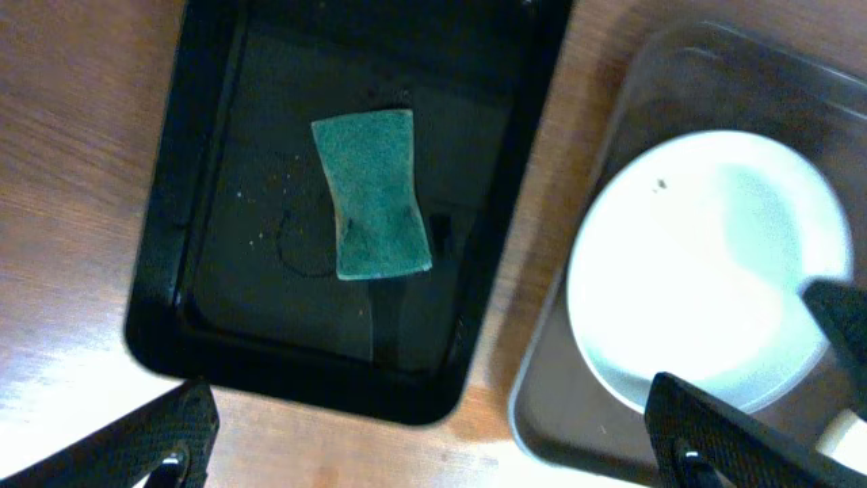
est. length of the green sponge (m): 0.089
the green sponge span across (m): 0.046
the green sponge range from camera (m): 0.237
